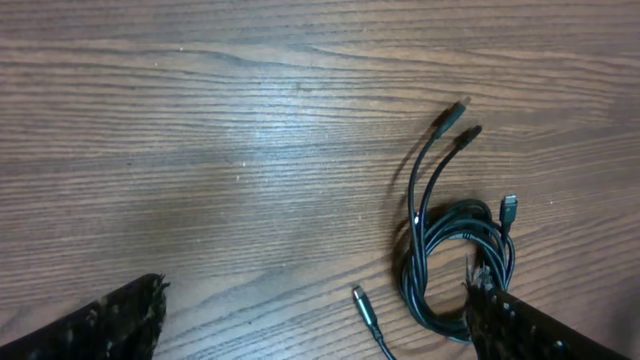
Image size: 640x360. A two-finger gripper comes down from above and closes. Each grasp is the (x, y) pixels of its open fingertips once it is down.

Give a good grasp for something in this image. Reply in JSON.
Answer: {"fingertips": [[392, 216], [483, 183]]}

